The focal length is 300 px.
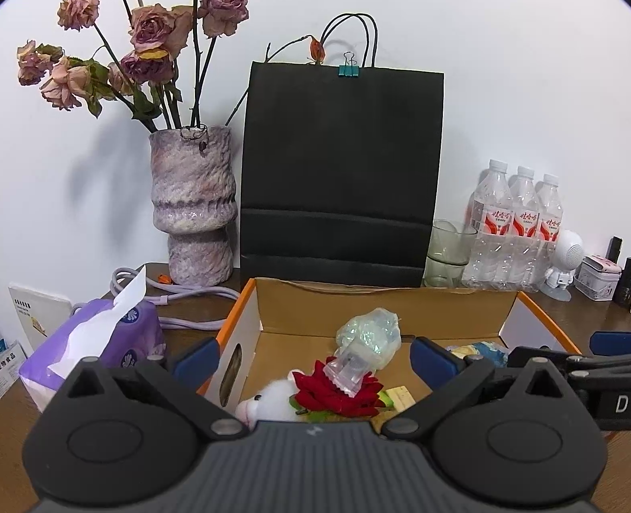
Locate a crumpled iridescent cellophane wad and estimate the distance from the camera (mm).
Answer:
(370, 335), 271 mm

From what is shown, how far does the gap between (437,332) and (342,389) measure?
8.90 inches

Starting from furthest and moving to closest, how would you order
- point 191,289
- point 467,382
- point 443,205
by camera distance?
point 443,205, point 191,289, point 467,382

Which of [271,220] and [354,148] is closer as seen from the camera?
[354,148]

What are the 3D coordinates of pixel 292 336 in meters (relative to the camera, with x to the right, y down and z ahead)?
(-0.027, 0.093, 0.343)

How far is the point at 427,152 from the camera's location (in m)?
0.342

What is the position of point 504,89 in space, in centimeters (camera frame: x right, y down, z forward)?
(33.3, -29.9, 39.3)

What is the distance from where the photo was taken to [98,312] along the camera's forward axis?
232 mm

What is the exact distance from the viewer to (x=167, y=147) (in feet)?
1.148

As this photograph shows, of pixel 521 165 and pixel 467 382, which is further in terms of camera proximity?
pixel 521 165

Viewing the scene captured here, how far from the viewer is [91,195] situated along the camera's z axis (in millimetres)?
514

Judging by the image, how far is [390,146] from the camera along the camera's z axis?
350mm

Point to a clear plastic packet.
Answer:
(350, 367)

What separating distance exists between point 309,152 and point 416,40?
28.7cm

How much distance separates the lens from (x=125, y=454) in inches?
1.60

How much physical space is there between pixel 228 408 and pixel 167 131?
341 mm

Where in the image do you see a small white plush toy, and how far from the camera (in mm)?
(270,402), 188 mm

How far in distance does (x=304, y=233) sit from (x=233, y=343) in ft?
0.634

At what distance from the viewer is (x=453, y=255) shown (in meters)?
0.442

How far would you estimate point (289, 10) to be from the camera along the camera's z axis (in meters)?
0.375

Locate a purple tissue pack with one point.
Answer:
(97, 349)
